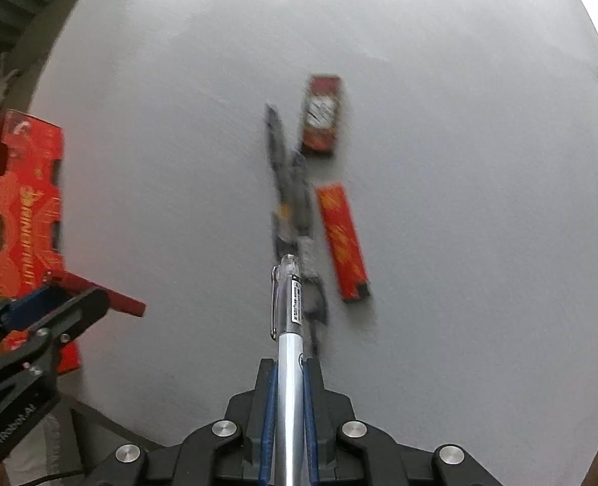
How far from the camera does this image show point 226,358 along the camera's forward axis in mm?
216

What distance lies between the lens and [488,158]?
0.191 m

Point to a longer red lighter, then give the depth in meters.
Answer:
(344, 245), 0.193 meters

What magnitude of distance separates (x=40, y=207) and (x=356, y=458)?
0.344m

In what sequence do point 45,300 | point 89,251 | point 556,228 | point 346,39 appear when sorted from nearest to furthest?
point 45,300
point 556,228
point 346,39
point 89,251

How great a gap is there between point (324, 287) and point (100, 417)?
0.269 metres

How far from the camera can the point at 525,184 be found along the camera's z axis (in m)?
0.184

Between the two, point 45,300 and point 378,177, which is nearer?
point 45,300

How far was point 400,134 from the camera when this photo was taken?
205mm

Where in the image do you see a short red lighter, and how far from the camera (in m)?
(324, 116), 0.206 m

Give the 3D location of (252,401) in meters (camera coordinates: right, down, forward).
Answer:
(-0.014, 0.046, 0.084)

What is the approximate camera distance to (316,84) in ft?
0.685

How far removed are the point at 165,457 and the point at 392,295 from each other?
6.65 inches

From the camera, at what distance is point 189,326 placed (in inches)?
8.84

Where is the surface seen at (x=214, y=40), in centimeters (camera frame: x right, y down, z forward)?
(-7.6, -19.4, 24.5)

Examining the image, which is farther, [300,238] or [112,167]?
[112,167]

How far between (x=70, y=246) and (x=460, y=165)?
0.356 metres

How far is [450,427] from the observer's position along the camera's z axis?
0.590 feet

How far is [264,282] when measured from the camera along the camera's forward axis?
0.215 metres
